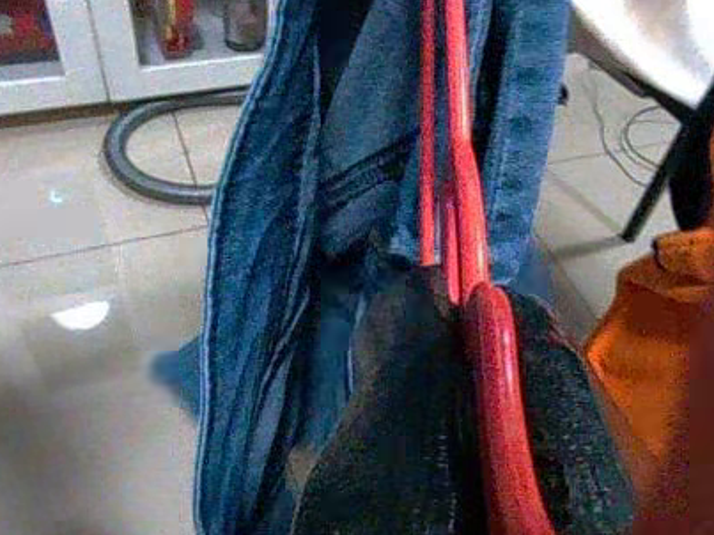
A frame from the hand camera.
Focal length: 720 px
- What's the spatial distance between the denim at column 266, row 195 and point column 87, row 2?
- 109.4 cm
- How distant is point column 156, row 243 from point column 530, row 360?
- 107.9 cm
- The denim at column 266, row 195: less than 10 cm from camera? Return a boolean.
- false
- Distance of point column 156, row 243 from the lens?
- 109.8 cm
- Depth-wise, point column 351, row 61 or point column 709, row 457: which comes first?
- point column 709, row 457
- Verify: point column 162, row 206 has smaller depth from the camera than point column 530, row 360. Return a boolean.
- false
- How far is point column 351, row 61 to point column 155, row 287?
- 91.0 cm
